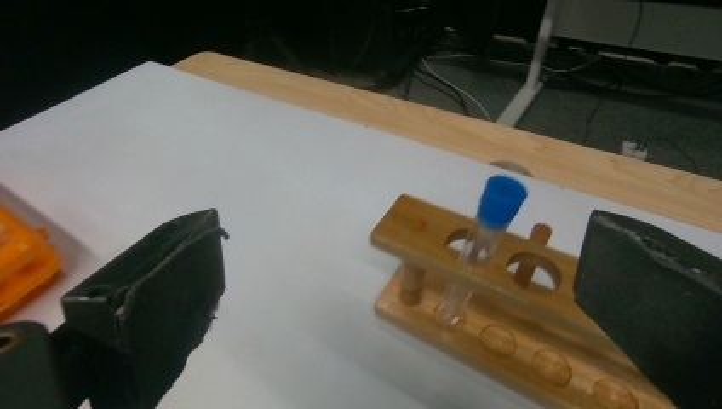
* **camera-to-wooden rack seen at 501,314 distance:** 22 centimetres
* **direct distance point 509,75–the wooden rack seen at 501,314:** 180 centimetres
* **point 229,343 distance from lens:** 24 centimetres
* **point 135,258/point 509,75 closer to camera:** point 135,258
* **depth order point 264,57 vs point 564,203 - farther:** point 264,57
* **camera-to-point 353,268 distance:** 28 centimetres
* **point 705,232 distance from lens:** 28 centimetres
